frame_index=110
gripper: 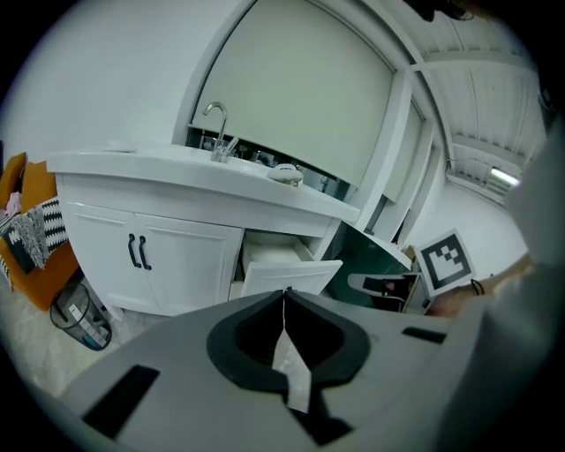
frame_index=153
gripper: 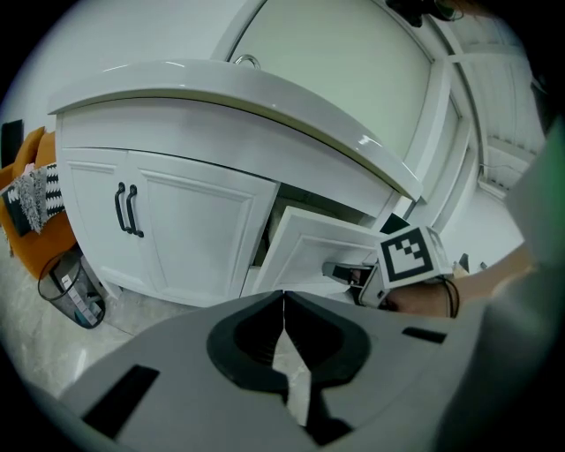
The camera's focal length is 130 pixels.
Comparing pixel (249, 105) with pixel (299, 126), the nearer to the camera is pixel (249, 105).
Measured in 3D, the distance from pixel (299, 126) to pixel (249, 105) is 8 cm.
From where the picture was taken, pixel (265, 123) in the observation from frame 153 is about 17 cm away.
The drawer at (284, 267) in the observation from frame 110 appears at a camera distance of 30 cm.
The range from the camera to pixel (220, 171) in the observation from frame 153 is 20 cm.
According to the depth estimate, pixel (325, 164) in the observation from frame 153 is 23 cm from the camera.
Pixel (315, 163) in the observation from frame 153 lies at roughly 23 cm from the camera.
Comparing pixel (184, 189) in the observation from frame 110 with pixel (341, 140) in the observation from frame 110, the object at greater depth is pixel (341, 140) in the observation from frame 110.
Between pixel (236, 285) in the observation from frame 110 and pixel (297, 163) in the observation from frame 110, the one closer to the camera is pixel (236, 285) in the observation from frame 110.
